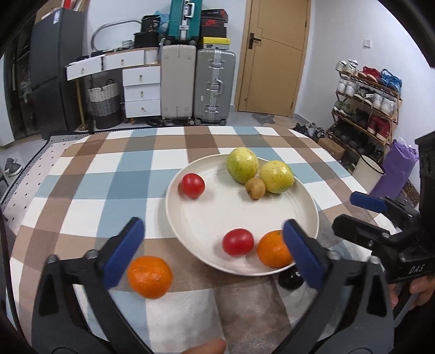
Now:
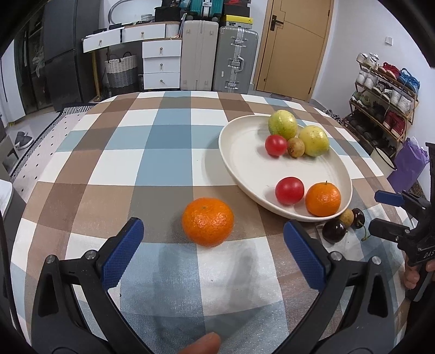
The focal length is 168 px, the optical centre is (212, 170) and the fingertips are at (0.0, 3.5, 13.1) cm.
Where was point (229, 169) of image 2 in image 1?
[171, 226]
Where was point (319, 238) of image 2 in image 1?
[275, 287]
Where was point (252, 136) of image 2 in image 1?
[210, 178]
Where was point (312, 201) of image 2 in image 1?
[263, 253]
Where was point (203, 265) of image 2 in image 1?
[150, 311]
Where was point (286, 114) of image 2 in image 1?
[244, 152]
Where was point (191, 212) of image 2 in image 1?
[132, 270]
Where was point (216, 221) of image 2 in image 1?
[152, 279]
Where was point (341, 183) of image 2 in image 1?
[307, 220]
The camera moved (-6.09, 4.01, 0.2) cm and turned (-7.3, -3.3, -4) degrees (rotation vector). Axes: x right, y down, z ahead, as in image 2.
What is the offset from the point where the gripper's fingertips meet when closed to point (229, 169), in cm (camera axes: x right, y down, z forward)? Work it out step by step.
Same point in image 1: (171, 226)
Lens distortion: small
Corrected for the turn = (171, 226) rotated by (7.3, 3.3, 4) degrees = (179, 200)
Disparity in x = 179 - 229 = -50 px
Pixels from centre = 179 - 212 = -33 px
Depth = (focal length * move right - pixels from centre * move ahead) / disparity = (168 * (-6.09) - (-33) * 0.2) / (-50) = (-1023.12 - (-6.6)) / (-50) = -1016.52 / (-50) = 20.3 cm
Right of the camera = (x - centre x) * depth / focal length = (229 - 212) * 20.3 / 168 = 2.1 cm
Down from the camera = (y - centre y) * depth / focal length = (169 - 170) * 20.3 / 168 = -0.1 cm
From the fingertips = (right, down, depth) - fingertips = (2.1, -0.1, 20.3) - (0.0, 3.5, 13.1) = (2.1, -3.6, 7.2) cm
Between the fingers? no
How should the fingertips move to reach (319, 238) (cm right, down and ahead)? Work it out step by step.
Same point in image 1: (275, 287)
Lens distortion: too large to triangulate
Estimated depth ≈ 17.2 cm
Right of the camera ≈ 13.8 cm
Down from the camera ≈ 8.8 cm
From the fingertips = (right, down, depth) - fingertips = (13.8, 8.8, 17.2) - (0.0, 3.5, 13.1) = (13.8, 5.3, 4.1) cm
Between the fingers? no
